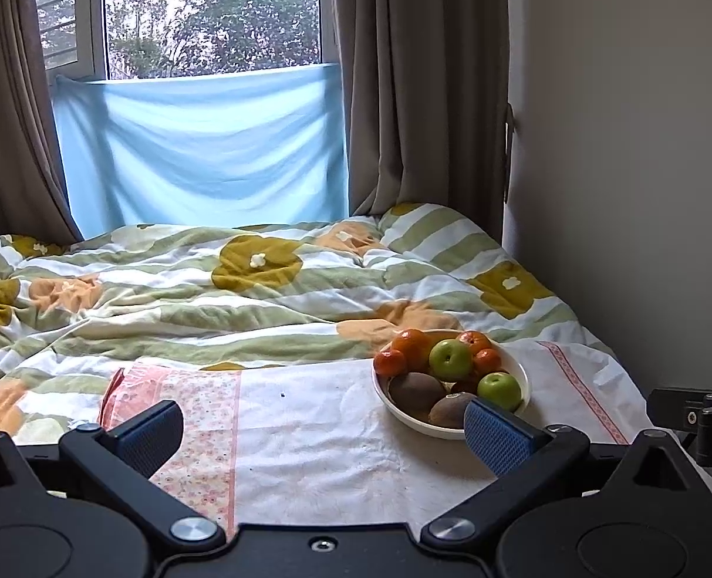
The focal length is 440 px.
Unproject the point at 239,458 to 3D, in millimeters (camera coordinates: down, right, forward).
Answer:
(186, -125, 443)

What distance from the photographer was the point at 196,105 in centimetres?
149.9

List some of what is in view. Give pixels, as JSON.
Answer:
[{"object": "bowl", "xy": [519, 371]}]

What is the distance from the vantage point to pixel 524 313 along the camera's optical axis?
1.015 metres

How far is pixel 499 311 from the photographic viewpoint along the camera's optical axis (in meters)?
1.053

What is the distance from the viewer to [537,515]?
0.204 ft

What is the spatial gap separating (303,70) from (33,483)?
170.4cm

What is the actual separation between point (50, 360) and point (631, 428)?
115.7cm

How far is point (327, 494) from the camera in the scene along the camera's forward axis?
405mm

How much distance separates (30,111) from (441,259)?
154.2 centimetres

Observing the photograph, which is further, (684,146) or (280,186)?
(280,186)

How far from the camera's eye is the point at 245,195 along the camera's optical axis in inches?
66.31

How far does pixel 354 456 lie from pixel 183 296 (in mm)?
802

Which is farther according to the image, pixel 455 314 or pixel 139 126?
pixel 139 126

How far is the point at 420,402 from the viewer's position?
49.2 centimetres

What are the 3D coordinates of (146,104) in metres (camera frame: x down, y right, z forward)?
(-0.727, -0.795, 1.448)

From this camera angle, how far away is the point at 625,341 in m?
1.061

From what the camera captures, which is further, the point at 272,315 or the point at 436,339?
the point at 272,315
